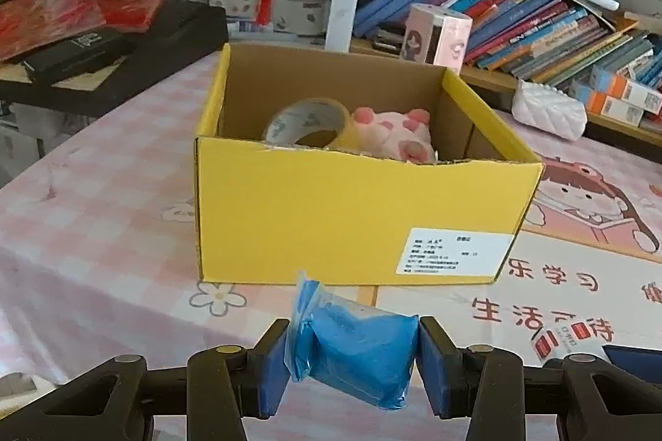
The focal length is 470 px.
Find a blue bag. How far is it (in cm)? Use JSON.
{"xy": [358, 357], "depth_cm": 12.6}
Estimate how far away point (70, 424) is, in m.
0.06
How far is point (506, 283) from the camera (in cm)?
38.6
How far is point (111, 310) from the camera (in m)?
0.31
